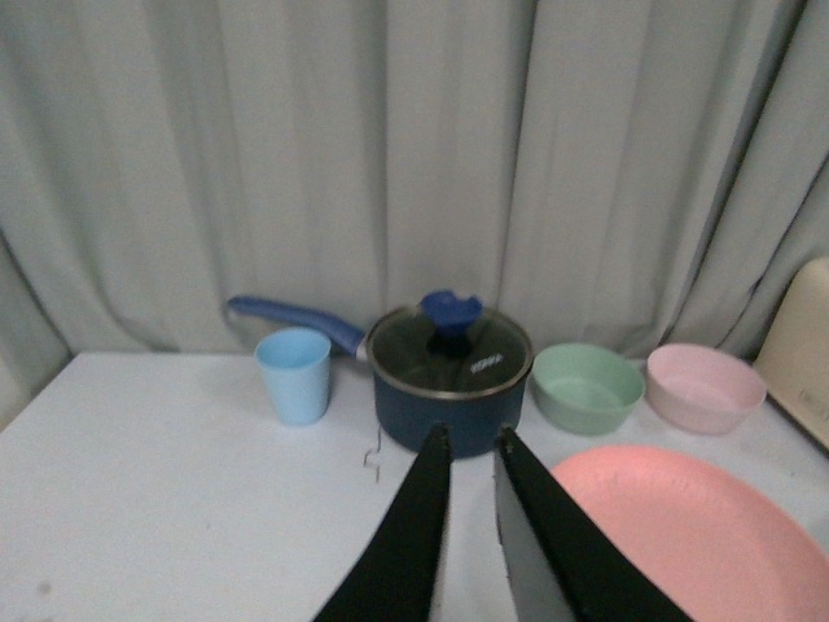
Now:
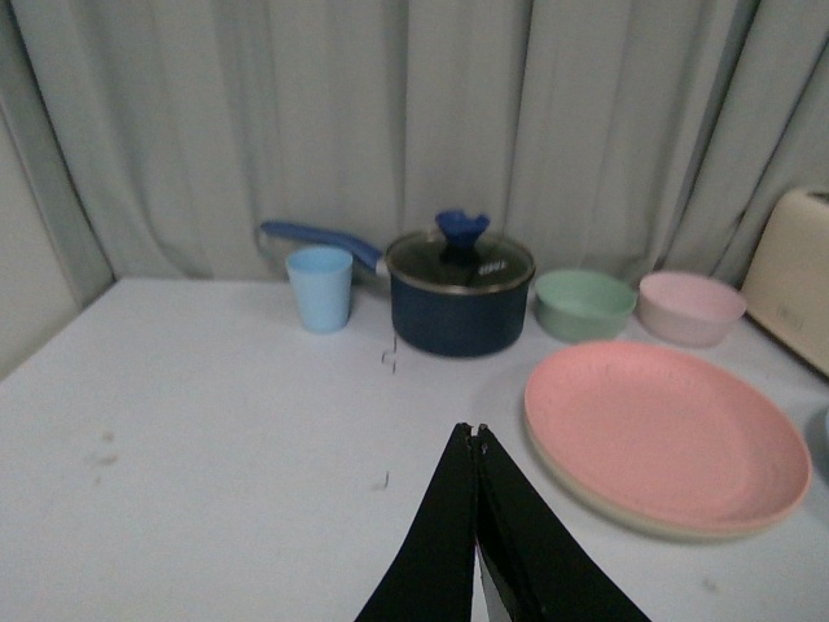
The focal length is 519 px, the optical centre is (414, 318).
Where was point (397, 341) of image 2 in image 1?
[381, 436]
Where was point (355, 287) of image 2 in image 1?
[335, 364]
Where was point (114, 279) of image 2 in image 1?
[70, 354]
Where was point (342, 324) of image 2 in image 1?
[320, 415]
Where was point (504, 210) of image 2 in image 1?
[498, 282]
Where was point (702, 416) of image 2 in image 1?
[725, 540]
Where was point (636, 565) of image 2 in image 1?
out of view
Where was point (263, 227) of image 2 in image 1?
[231, 303]
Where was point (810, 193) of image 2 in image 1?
out of view
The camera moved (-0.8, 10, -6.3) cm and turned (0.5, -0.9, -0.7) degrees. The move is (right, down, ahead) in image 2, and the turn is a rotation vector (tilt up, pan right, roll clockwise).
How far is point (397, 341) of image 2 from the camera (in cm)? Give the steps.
Match in image 1: (381, 436)
Lens distortion: small
With the camera's turn undone = (381, 436) rotated by (-0.5, 0.9, 0.7) degrees = (388, 440)
Parallax in y = 440 - 341 = 99 px
Pixels from centre = 440 - 318 = 122 px
Depth = (focal length × move down - pixels from centre × move ahead) / parallax = (519 × 10 - 122 × (-6.3)) / 99 = (5190 - (-768.6)) / 99 = 5958.6 / 99 = 60.2 cm
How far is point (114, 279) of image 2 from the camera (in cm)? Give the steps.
Match in image 1: (70, 354)
Lens distortion: small
With the camera's turn undone = (70, 354) rotated by (-0.5, 0.9, 0.7) degrees = (81, 354)
Parallax in y = 354 - 279 = 75 px
Pixels from centre = 354 - 318 = 36 px
Depth = (focal length × move down - pixels from centre × move ahead) / parallax = (519 × 10 - 36 × (-6.3)) / 75 = (5190 - (-226.8)) / 75 = 5416.8 / 75 = 72.2 cm
